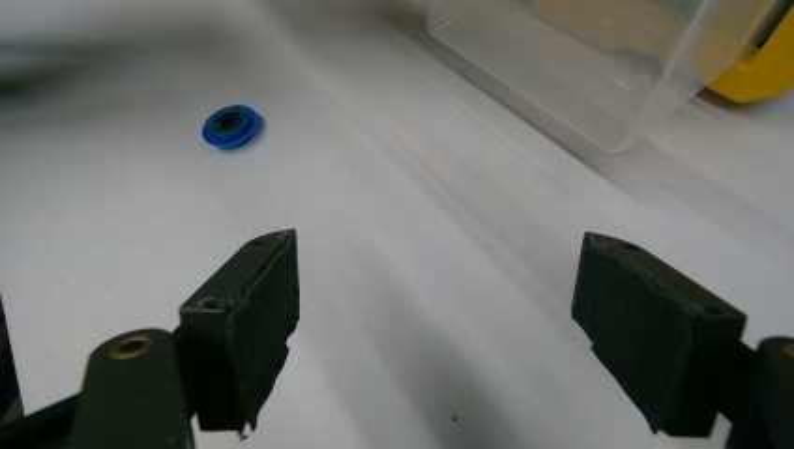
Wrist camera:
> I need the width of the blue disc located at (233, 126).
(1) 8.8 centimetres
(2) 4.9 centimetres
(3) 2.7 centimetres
(3)
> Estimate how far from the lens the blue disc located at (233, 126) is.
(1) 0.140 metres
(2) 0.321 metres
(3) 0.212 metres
(3)
